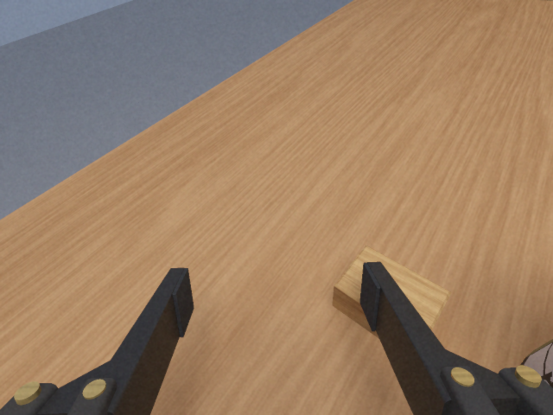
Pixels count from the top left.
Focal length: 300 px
How far away does the point at (170, 80) sit from the point where this was shot? Use centimetres.
220.2
Need depth of the block @ (407, 279) from the camera. Use centimetres.
13.9
Estimate depth: the point at (495, 276). Use centimetres.
16.1
